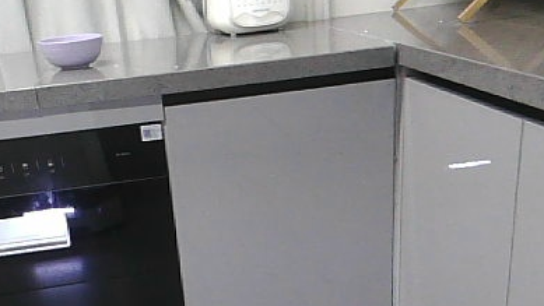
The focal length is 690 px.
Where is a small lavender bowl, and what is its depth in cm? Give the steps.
Position in the image: (69, 52)
Opposite edges: (43, 55), (100, 48)
Apparent size = √((100 - 43)² + (55 - 48)²) = 57 px
True size ≈ 11.5 cm
Depth = focal length · true size / apparent size = 690 · 11.5 / 57 = 139.2 cm
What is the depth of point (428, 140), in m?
1.272
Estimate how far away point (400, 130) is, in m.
1.394
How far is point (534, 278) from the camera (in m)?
0.983
